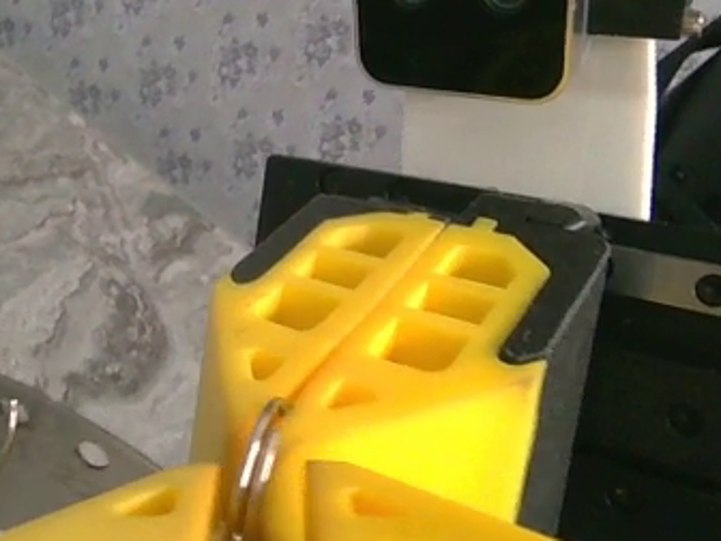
Q: Which of the spot at pixel 123,357 or the spot at pixel 604,524 is the shorter distance from the camera?
A: spot at pixel 604,524
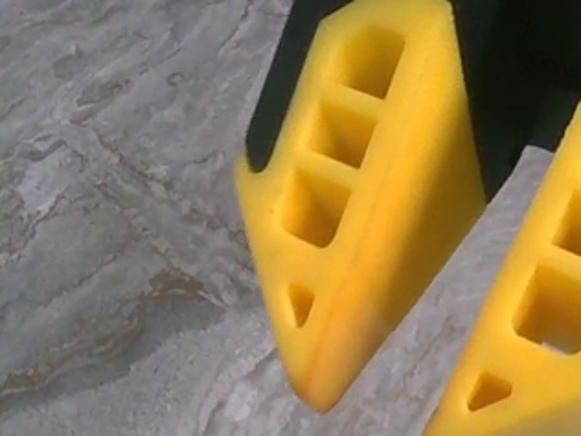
Q: Which of the spot at pixel 559,0 or the spot at pixel 164,420 is the shorter distance from the camera?
A: spot at pixel 559,0
